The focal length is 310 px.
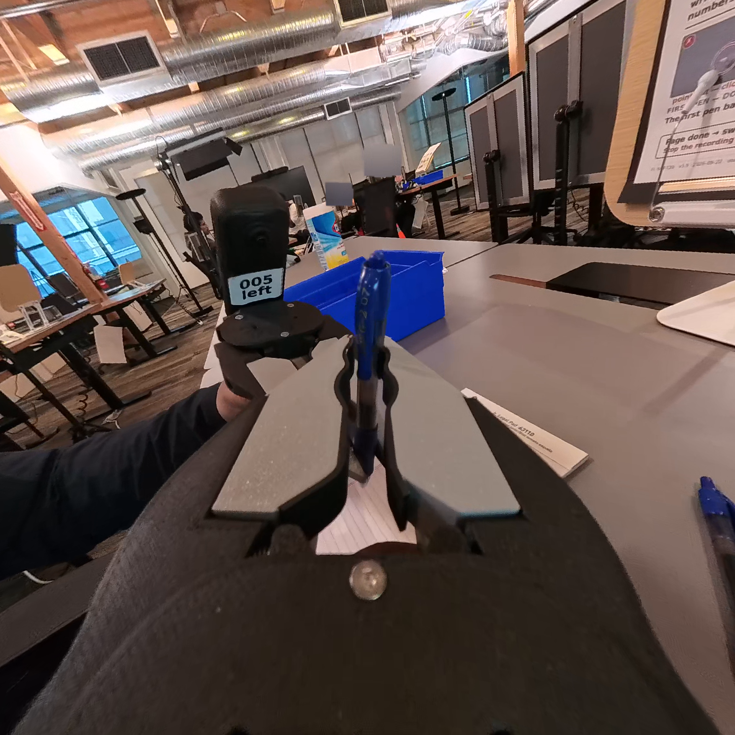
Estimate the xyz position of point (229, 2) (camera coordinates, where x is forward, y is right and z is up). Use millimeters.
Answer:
(3603, -1613, 4261)

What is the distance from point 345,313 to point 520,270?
376 millimetres

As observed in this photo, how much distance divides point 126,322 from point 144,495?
422.4 centimetres

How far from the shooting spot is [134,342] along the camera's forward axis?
4.280 metres

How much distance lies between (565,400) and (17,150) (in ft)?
22.467

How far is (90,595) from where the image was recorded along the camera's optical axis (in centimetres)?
39.6

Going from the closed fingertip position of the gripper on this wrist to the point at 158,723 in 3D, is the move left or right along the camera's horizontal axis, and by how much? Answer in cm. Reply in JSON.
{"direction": "left", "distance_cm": 2.5}

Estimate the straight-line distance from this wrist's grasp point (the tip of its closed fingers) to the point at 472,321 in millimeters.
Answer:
360

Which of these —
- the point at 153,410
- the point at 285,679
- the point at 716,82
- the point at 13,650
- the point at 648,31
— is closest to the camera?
the point at 285,679

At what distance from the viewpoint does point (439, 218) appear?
4302 mm

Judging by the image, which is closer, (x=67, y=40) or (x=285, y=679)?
(x=285, y=679)

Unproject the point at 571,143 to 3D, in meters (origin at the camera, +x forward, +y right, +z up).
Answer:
(0.711, 0.470, 0.516)

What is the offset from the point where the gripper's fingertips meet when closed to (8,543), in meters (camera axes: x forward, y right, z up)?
(0.144, -0.345, -0.183)

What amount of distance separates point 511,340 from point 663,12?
0.964 ft

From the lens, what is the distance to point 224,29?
3.252 meters

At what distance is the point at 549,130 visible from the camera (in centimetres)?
74.7

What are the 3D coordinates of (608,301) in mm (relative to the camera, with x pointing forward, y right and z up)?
(404, 315, 86)

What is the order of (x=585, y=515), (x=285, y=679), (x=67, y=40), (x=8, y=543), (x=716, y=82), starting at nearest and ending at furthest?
1. (x=285, y=679)
2. (x=585, y=515)
3. (x=716, y=82)
4. (x=8, y=543)
5. (x=67, y=40)

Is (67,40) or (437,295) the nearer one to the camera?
(437,295)

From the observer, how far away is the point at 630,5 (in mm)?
526

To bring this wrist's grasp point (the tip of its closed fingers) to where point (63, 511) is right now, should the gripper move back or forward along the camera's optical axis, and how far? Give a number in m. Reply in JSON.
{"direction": "forward", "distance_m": 0.162}

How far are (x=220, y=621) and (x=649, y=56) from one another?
17.75 inches

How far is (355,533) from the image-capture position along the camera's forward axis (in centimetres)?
23.2

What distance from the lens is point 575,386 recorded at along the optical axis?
0.294 metres

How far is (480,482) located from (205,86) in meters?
7.018

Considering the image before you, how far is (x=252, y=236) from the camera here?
19.3 cm

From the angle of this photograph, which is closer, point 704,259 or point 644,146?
point 644,146
